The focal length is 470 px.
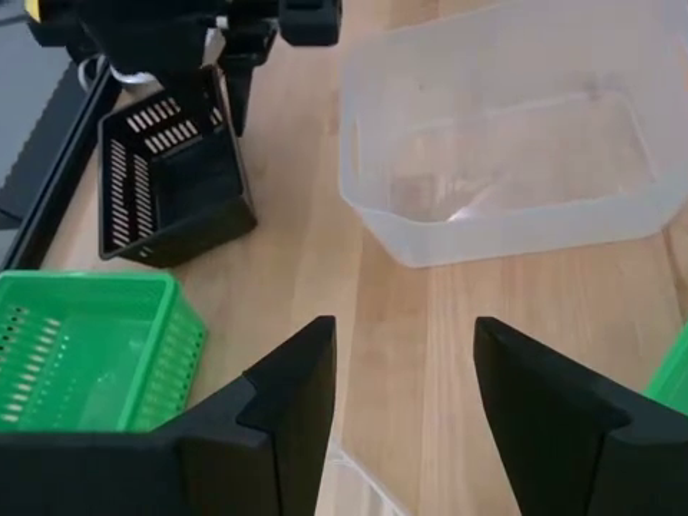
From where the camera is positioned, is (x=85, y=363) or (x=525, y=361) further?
(x=85, y=363)

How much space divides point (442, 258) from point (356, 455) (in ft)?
0.426

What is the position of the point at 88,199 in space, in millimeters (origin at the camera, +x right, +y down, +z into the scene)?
(-241, -55, 448)

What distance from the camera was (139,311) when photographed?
1.114 ft

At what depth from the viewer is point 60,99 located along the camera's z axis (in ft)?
7.482

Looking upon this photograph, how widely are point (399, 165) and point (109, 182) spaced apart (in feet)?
0.743

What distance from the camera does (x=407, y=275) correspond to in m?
0.309

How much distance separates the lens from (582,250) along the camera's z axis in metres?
0.279

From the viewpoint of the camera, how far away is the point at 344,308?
31.3 centimetres

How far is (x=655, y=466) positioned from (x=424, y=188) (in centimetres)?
29.9

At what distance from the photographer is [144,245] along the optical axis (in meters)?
0.325

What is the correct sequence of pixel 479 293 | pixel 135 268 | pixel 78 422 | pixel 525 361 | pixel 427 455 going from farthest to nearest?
1. pixel 135 268
2. pixel 78 422
3. pixel 479 293
4. pixel 427 455
5. pixel 525 361

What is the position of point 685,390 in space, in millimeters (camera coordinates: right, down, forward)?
(175, 68, 227)

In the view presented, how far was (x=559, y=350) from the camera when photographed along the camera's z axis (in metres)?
0.256

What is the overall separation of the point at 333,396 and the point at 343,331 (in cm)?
20.9

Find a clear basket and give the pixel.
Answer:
(535,129)

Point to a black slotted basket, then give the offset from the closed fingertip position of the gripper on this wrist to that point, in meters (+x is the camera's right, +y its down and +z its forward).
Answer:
(169, 179), offset (-0.173, -0.091, 0.320)

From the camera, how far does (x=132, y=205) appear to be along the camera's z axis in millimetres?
381

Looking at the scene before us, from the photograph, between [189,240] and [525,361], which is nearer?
[525,361]
